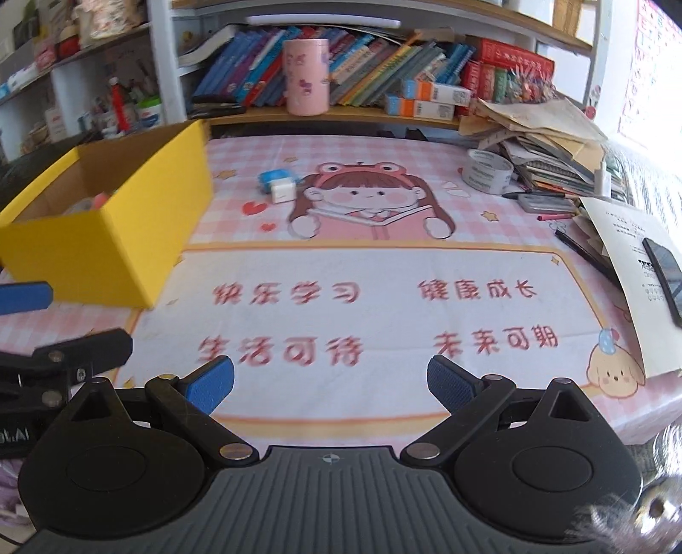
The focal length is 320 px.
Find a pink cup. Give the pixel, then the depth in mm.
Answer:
[307, 76], 510 mm

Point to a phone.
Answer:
(665, 272)

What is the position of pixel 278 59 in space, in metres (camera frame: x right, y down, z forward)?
(-0.109, -0.475, 0.548)

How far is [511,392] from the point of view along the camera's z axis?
75mm

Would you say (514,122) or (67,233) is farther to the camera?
(514,122)

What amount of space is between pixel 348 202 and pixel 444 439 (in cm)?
37.0

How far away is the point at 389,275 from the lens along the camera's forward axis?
30.9cm

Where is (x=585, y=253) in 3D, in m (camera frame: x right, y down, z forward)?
(0.353, -0.041, 0.333)

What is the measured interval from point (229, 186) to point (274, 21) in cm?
37.9

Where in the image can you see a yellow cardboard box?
[106,238]

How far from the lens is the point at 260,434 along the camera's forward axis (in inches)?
7.86

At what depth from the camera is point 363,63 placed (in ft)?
1.828

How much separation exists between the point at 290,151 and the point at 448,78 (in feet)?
1.300

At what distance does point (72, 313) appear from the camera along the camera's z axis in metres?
0.266

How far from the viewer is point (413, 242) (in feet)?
1.136

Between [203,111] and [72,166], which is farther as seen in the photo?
[203,111]

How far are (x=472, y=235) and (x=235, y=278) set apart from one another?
0.280m

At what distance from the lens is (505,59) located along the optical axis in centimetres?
51.3

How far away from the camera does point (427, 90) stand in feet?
1.773

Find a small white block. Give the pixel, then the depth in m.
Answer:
(283, 191), 0.390 m

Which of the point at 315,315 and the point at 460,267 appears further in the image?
the point at 460,267
